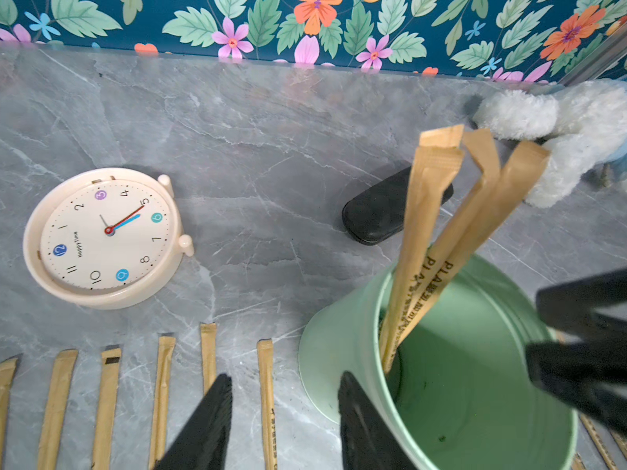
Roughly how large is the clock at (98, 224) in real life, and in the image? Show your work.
Actual size: about 12.9 cm
Opposite edges: (80, 173), (128, 306)
Size in the image = sqrt((128 - 80)^2 + (306 - 173)^2) = 141 px
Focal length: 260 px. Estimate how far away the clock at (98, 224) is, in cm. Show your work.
Distance from the camera = focal length * actual size / size in the image = 260 * 12.9 / 141 = 23.8 cm
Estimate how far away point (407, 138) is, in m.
0.408
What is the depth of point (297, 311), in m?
0.272
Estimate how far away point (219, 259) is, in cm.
27.9
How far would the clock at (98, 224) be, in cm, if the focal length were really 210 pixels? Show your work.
Distance from the camera = focal length * actual size / size in the image = 210 * 12.9 / 141 = 19.2 cm
